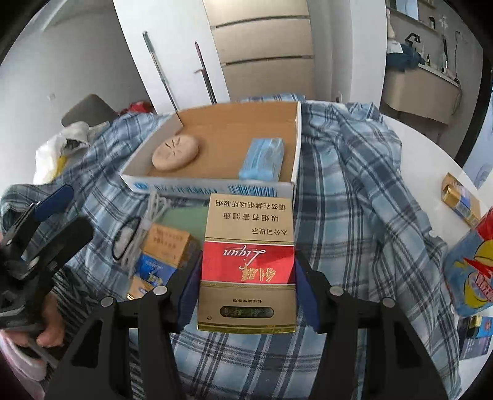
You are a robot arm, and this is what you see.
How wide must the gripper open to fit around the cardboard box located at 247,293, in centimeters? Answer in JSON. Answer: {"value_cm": 5.3}
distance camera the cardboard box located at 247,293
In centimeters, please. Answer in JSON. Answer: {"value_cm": 9.7}
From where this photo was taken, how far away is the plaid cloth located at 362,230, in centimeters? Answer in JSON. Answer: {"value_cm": 16.2}
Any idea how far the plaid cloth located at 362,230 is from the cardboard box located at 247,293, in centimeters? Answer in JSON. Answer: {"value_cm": 13.4}
